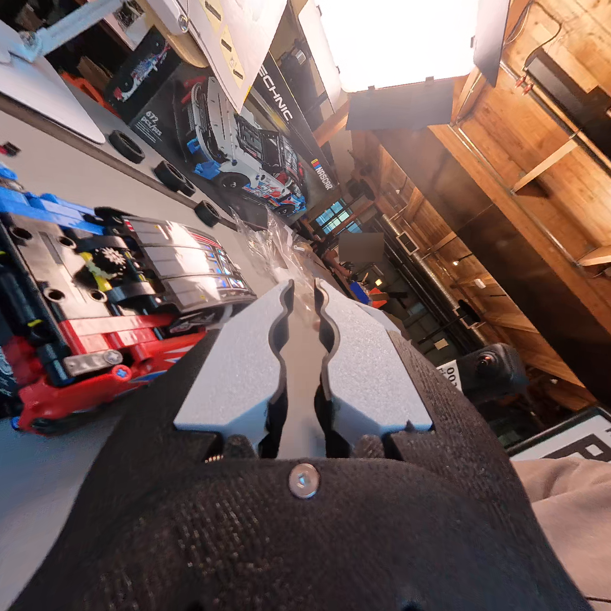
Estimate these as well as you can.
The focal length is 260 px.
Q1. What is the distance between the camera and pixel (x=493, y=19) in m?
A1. 0.37

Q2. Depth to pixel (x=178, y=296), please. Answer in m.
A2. 0.15

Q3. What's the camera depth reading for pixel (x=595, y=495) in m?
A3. 0.26

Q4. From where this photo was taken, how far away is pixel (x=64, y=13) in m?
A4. 1.25

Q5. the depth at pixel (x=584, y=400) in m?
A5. 4.63

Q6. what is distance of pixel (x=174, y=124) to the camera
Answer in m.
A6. 0.45

